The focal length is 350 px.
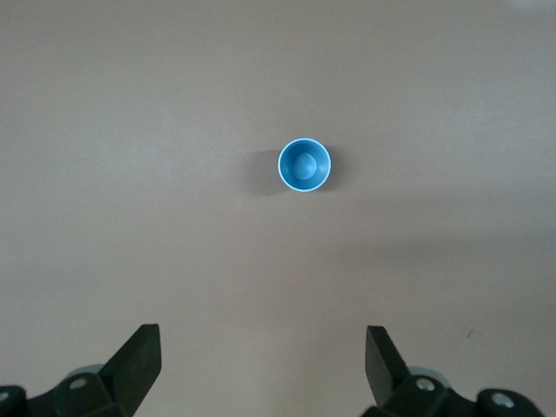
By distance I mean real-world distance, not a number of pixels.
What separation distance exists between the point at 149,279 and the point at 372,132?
0.486 meters

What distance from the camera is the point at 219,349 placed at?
659 mm

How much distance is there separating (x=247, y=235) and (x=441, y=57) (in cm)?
45.8

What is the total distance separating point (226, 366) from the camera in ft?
2.172

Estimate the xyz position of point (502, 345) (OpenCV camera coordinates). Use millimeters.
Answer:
(424, 259, 641)

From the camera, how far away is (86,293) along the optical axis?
65.6 cm

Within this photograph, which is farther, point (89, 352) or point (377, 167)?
point (89, 352)

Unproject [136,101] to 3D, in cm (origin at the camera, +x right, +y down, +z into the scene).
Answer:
(-24.8, -18.8, 61.8)

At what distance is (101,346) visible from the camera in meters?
0.666

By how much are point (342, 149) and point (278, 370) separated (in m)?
0.431

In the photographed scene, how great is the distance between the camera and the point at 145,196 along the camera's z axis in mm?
634

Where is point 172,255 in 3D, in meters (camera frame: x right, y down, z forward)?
(-0.193, 0.086, 0.643)

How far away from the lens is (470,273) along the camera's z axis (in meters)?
0.629

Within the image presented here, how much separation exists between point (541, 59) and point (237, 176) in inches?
22.03

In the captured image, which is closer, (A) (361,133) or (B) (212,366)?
(A) (361,133)

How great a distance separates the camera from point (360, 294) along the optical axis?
64.0cm

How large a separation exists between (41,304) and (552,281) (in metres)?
0.955

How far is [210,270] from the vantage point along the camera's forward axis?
64.4 centimetres

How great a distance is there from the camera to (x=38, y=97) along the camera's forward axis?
0.624m

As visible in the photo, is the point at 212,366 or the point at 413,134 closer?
the point at 413,134

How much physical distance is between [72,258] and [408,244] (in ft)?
2.034
